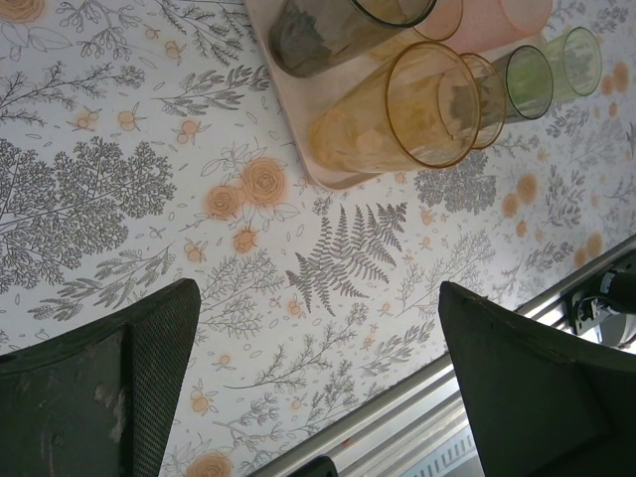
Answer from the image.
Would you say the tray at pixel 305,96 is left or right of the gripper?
Left for the tray at pixel 305,96.
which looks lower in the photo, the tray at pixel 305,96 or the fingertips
The fingertips are lower in the photo.
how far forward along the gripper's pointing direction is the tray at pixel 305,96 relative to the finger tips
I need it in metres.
0.254 metres forward.
